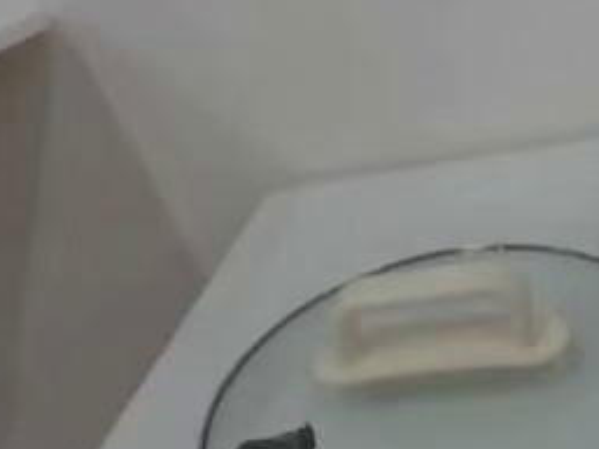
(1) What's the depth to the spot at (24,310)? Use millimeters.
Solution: 963
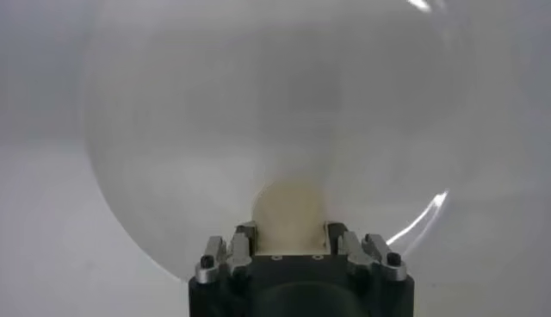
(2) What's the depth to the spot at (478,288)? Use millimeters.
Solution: 281
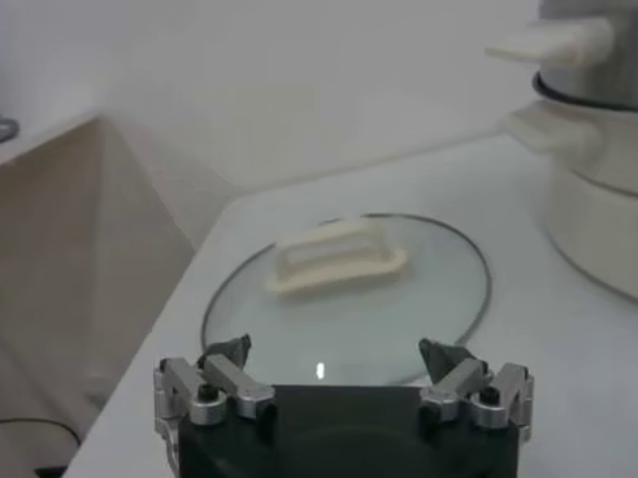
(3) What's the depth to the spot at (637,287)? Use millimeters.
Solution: 297
